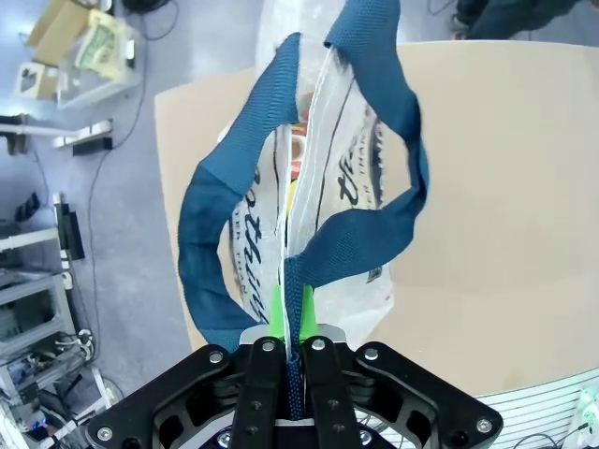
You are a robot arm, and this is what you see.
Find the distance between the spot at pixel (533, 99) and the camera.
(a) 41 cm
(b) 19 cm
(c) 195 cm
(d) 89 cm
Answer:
a
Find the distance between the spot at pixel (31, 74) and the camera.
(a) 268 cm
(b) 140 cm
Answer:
b
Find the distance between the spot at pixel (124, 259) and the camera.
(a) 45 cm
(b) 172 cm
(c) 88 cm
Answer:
b
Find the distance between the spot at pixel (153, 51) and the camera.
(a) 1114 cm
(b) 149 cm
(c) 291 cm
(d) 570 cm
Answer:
b
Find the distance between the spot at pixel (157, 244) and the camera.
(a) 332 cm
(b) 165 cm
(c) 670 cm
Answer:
b
